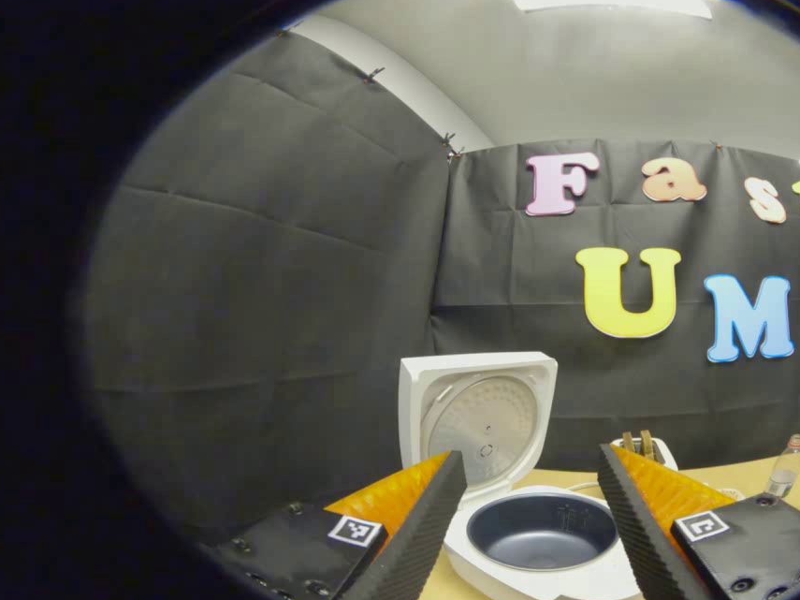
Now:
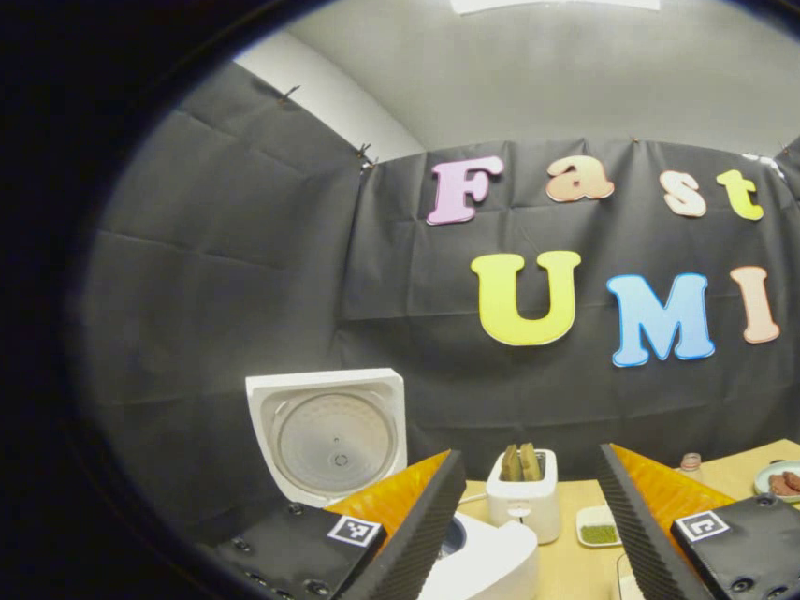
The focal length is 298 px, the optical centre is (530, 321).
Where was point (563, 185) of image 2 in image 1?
[659, 185]
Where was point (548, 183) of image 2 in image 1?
[644, 183]
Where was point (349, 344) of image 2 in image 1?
[442, 330]
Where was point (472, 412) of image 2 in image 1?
[570, 402]
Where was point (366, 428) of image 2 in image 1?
[516, 414]
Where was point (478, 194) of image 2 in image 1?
[577, 188]
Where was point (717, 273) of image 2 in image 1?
[797, 278]
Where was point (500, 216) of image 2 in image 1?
[600, 211]
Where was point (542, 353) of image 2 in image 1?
[641, 346]
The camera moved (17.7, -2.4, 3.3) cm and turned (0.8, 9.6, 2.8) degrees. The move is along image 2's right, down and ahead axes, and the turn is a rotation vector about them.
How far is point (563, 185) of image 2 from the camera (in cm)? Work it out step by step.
Same point in image 1: (659, 185)
Lens distortion: too large to triangulate
Depth: about 101.1 cm
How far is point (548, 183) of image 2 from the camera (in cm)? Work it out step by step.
Same point in image 1: (644, 183)
Lens distortion: too large to triangulate
Depth: about 102.3 cm
